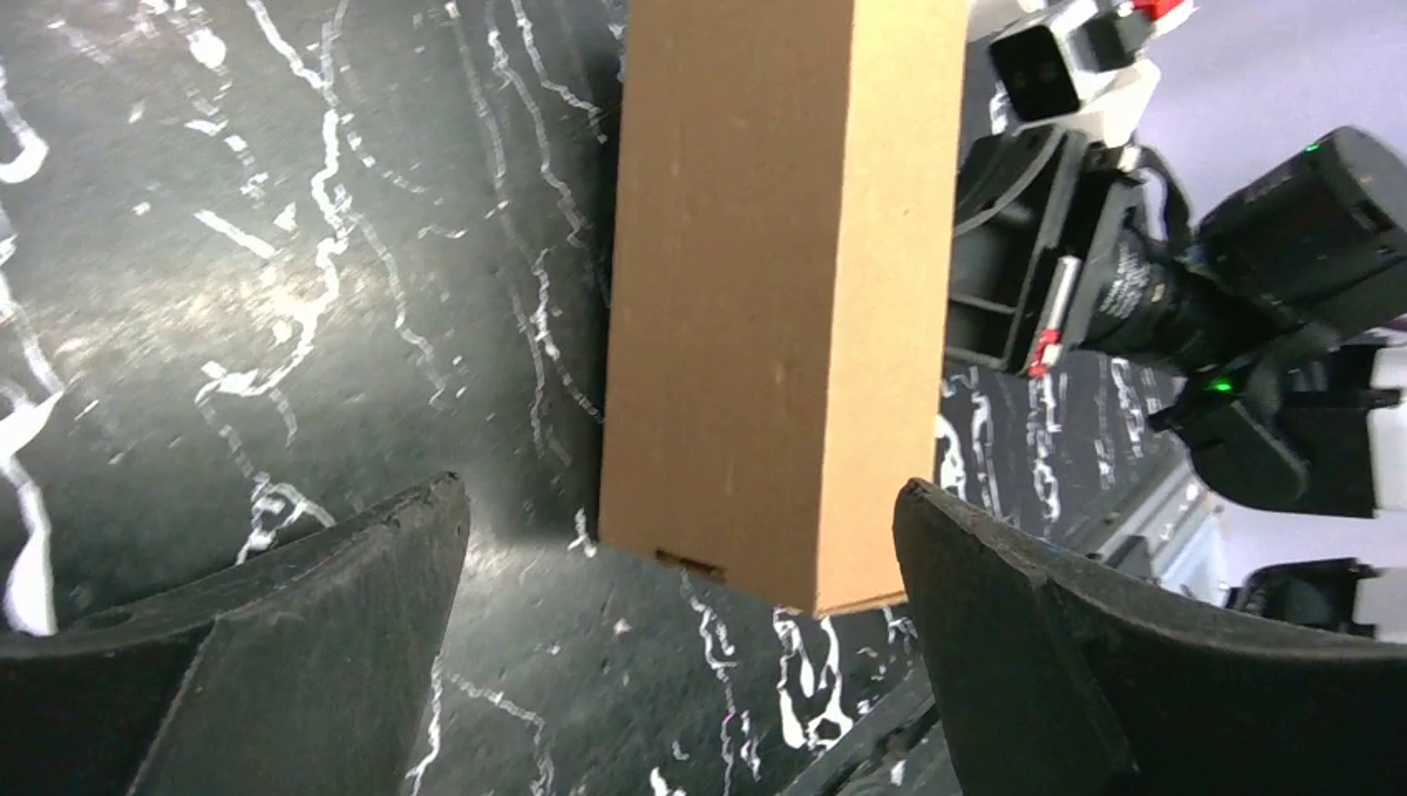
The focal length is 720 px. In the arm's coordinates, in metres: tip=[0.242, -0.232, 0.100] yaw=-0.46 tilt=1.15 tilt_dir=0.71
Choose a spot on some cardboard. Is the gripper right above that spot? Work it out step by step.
Cardboard: at (793, 95)
Where the gripper would land: (493, 489)
Offset right in the picture: about 0.036 m
Offset up in the picture: about 0.101 m
Picture right, in the arm's axes = (cos(yaw), sin(yaw)) = (cos(-0.46), sin(-0.46)) = (0.896, -0.444)
Picture up, in the arm's axes = (-sin(yaw), cos(yaw)) = (0.444, 0.896)
Move = offset right * picture right + offset up * picture up = 0.036 * (0.896, -0.444) + 0.101 * (0.444, 0.896) = (0.077, 0.075) m
Target = tip + move = (0.242, -0.232) + (0.077, 0.075) = (0.319, -0.157) m
Distance to move = sqrt(0.077^2 + 0.075^2) = 0.107 m
Lined up (within 0.02 m)? 0.107 >= 0.02, so no
